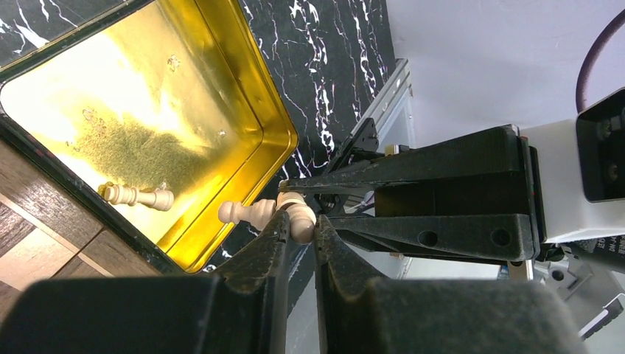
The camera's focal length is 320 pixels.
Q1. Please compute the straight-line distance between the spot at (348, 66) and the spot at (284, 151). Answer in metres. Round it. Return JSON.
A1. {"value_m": 0.24}

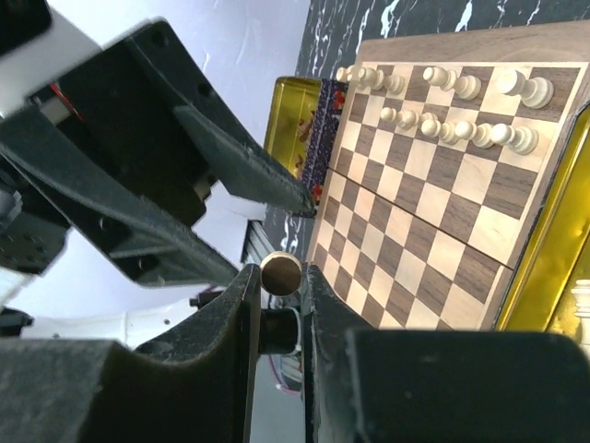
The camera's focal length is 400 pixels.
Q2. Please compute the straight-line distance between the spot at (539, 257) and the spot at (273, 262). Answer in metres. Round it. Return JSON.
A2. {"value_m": 0.15}

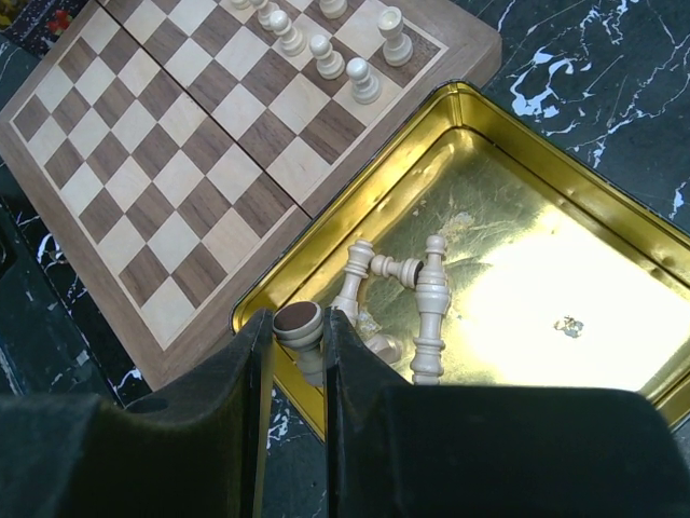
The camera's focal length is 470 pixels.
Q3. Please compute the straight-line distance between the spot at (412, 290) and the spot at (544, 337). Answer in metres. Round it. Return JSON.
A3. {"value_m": 0.07}

